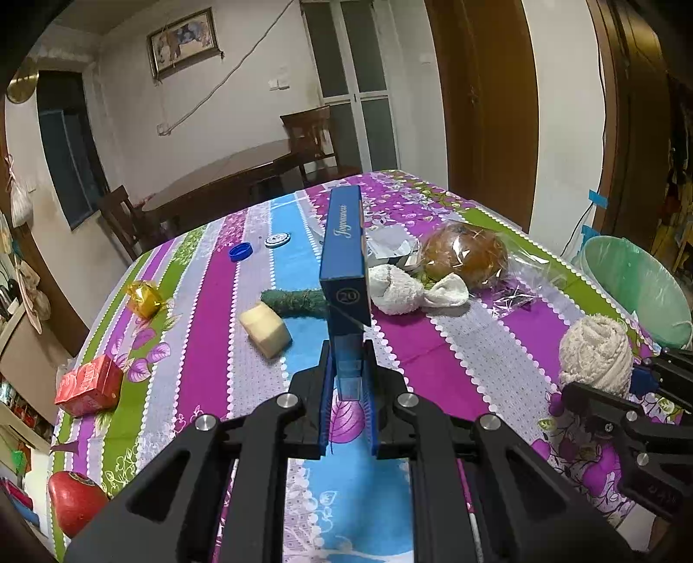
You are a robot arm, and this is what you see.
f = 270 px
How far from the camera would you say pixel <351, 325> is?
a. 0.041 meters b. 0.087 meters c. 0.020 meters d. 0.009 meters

b

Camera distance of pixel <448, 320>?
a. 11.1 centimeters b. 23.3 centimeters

b

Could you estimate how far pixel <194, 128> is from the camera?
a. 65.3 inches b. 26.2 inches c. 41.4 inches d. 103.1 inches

a

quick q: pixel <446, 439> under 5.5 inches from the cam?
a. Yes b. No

a

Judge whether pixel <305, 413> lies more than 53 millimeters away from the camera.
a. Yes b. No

a

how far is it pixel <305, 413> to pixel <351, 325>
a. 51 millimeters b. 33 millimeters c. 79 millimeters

b

